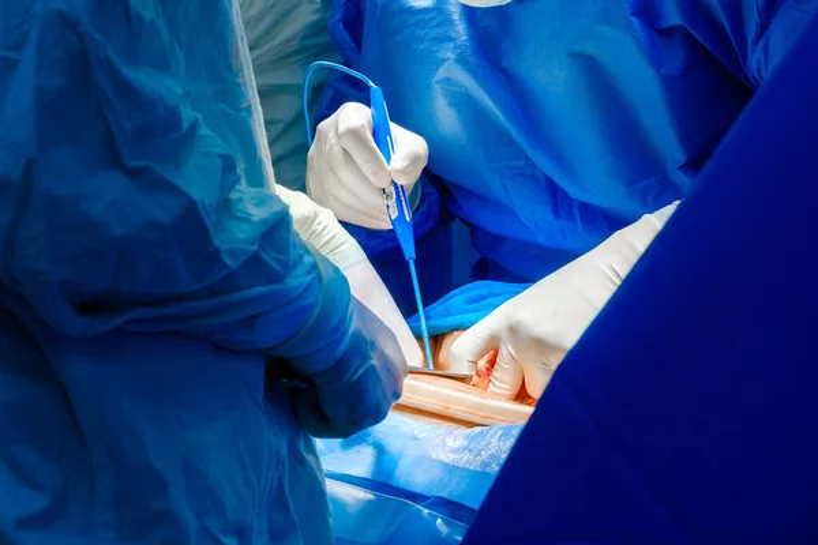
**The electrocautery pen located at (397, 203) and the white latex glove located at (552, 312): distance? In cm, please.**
22.8 centimetres

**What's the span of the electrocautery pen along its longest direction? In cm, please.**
26.9 centimetres

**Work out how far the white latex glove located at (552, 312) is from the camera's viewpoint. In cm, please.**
95.7 centimetres

